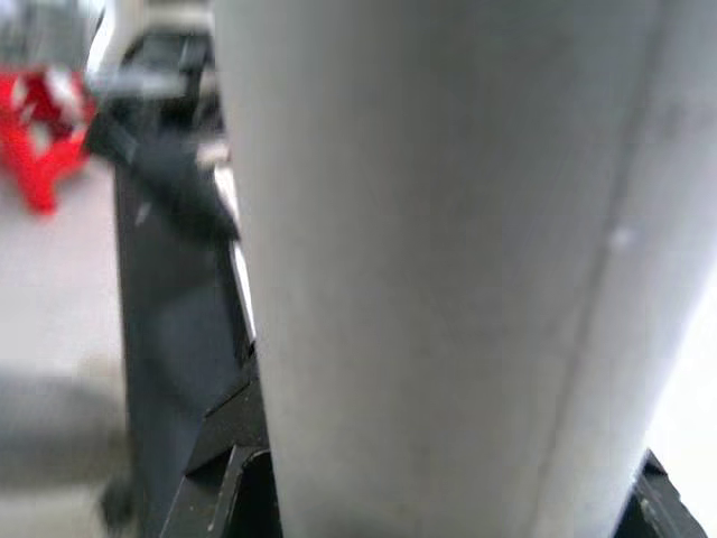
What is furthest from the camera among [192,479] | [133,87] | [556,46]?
[133,87]

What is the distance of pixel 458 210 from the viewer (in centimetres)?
5.0

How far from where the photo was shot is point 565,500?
0.062 meters

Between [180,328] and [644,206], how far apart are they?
25.6cm

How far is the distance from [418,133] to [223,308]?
239mm

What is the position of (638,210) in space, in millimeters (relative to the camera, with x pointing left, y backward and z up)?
(-31, -49, 6)

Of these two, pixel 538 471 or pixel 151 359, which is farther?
pixel 151 359

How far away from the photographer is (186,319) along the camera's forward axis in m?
0.268

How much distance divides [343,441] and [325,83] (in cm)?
4.5

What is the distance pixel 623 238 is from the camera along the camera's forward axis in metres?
0.050

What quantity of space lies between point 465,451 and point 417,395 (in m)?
0.013

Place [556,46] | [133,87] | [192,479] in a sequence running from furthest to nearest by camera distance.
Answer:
[133,87]
[192,479]
[556,46]

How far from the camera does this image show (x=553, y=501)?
62 millimetres

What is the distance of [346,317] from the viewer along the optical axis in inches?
2.15

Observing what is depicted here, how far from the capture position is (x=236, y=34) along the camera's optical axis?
5.3 cm

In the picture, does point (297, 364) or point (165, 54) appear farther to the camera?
point (165, 54)

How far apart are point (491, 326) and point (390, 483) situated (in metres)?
0.029

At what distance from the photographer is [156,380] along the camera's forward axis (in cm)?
24.1

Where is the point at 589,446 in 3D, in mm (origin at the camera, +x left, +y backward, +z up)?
(-30, -58, -23)

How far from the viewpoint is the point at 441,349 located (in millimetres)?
53

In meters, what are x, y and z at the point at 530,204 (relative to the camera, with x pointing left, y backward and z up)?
(-0.019, -0.048, 0.007)

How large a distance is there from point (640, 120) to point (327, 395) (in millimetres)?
48
